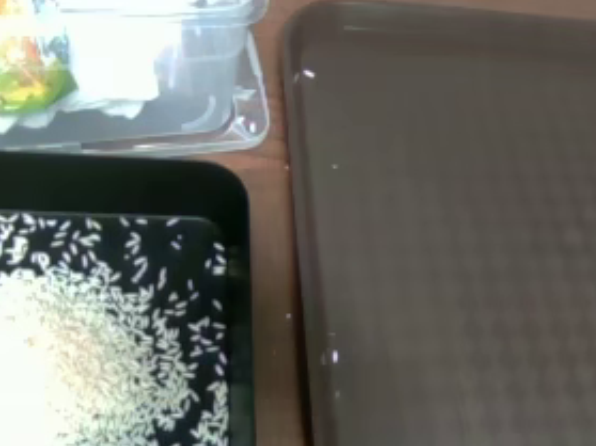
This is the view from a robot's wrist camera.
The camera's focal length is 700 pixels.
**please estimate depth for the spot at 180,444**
13 in or so.

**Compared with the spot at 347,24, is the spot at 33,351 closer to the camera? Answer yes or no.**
yes

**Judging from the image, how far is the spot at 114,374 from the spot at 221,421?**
I get 2 in.

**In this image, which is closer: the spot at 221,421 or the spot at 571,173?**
The spot at 221,421 is nearer the lens.

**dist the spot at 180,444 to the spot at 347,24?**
Roughly 12 in.

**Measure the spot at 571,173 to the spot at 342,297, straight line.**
I get 7 in.

